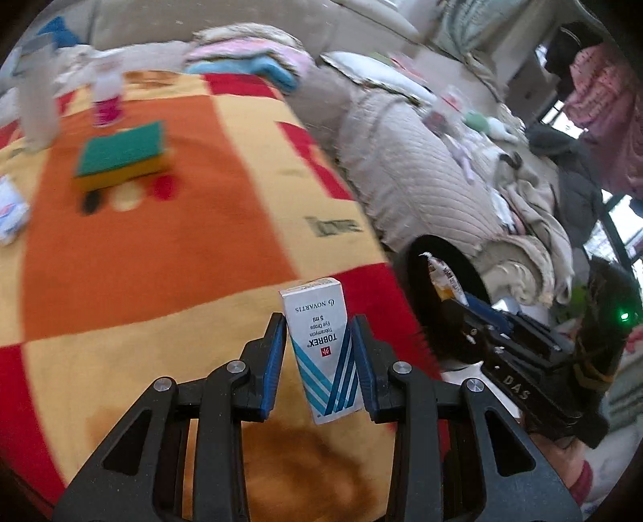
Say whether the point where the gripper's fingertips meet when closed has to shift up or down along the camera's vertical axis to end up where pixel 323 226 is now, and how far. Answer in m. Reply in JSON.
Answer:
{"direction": "up", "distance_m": 0.070}

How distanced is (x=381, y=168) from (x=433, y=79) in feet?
3.54

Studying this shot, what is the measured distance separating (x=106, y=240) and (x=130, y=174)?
68mm

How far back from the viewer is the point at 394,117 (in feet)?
2.98

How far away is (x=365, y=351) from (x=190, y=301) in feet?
0.41

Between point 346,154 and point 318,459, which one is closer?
point 318,459

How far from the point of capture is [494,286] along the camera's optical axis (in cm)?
60.8

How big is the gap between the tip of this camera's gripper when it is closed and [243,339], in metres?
0.06

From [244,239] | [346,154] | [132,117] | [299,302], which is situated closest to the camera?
[299,302]

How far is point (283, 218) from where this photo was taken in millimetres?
224

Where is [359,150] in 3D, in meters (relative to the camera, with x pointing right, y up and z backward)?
(0.181, 0.496, -1.009)

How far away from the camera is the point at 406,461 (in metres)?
0.04

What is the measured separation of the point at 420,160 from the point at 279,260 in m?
0.80

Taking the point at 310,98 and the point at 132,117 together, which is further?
the point at 310,98

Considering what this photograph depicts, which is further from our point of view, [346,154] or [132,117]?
[346,154]

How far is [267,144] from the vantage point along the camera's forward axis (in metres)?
0.28

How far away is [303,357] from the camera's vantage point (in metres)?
0.11

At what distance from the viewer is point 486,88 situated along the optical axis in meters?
0.99

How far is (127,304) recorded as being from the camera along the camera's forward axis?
0.444 ft

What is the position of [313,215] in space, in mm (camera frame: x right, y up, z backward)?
(-5, 47, -242)

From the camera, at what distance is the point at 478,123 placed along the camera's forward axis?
944 mm

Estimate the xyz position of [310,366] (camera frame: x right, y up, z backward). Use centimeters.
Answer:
(-0.4, -4.9, -10.8)

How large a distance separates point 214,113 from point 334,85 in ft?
3.02

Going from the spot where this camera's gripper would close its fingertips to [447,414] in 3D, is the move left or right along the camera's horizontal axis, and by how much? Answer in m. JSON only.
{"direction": "right", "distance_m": 0.045}

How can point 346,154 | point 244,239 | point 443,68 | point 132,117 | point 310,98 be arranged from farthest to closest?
point 443,68
point 346,154
point 310,98
point 132,117
point 244,239

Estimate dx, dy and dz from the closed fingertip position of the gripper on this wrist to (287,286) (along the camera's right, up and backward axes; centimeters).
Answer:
(-2.4, 1.7, -5.8)

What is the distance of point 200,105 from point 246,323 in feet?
1.05
